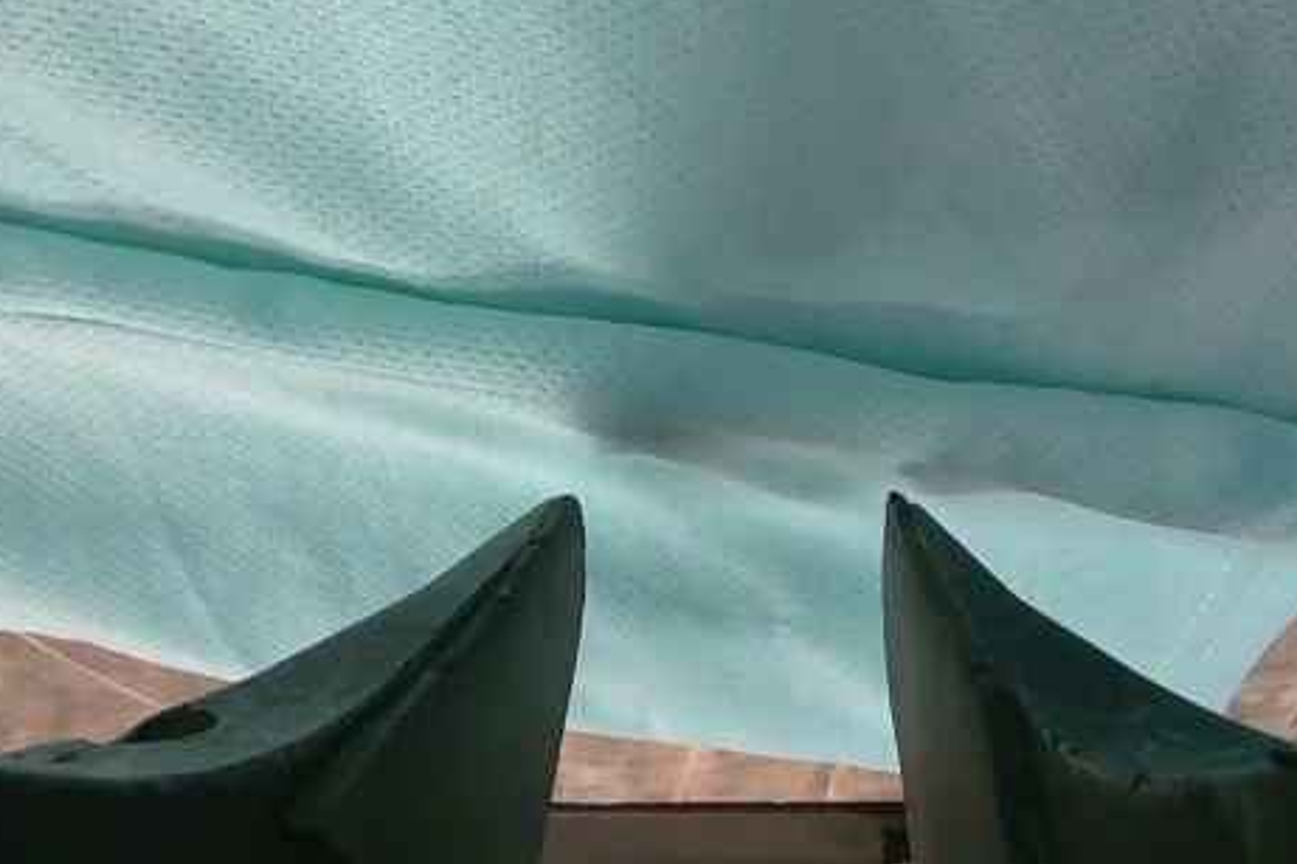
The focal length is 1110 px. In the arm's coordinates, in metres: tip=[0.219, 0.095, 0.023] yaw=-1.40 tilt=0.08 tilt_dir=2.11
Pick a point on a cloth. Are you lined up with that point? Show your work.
Cloth: pixel (1093, 136)
Going straight down, the gripper lands at: (733, 483)
Gap right in the picture ~ 0.037 m
Gap up in the picture ~ 0.057 m
Picture right, in the arm's axes = (cos(yaw), sin(yaw)) = (cos(-1.40), sin(-1.40)) = (0.170, -0.985)
Picture up, in the arm's axes = (-sin(yaw), cos(yaw)) = (0.985, 0.170)
Move = gap right * picture right + gap up * picture up = 0.037 * (0.170, -0.985) + 0.057 * (0.985, 0.170) = (0.062, -0.027) m
Target = tip + move = (0.219, 0.095) + (0.062, -0.027) = (0.281, 0.068) m
Distance to move = sqrt(0.062**2 + (-0.027)**2) = 0.068 m
Lined up (within 0.02 m)? 0.068 >= 0.02, so no
